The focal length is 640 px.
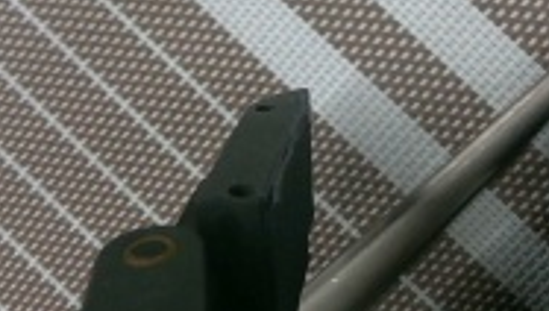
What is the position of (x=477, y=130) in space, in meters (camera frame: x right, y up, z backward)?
(0.037, 0.004, -0.111)

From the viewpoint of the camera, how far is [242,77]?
0.12m

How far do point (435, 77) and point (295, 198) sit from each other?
0.140ft

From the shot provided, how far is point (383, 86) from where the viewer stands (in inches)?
4.52

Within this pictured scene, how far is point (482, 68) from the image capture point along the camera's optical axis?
0.11 meters

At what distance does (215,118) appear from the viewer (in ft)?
0.41

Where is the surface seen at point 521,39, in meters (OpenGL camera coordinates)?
(0.044, 0.020, -0.106)

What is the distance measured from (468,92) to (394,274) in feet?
0.12

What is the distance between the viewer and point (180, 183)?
12.9 centimetres

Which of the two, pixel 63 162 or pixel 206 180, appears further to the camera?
pixel 63 162

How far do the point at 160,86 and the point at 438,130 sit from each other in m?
0.05

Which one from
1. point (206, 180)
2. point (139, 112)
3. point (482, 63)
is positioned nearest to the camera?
point (206, 180)

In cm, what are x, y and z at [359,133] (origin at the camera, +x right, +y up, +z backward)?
(1.6, 0.4, -11.8)

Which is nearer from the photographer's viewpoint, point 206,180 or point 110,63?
point 206,180

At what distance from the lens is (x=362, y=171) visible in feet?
0.39

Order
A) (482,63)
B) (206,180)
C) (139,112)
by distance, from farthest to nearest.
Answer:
(139,112) > (482,63) > (206,180)

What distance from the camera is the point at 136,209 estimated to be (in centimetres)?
13.2

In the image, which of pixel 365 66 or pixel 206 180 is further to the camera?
pixel 365 66

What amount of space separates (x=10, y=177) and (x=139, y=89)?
0.109 feet

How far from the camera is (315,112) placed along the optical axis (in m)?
0.12

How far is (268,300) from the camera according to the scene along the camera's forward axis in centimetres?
7.4

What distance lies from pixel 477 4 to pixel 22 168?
0.311 feet
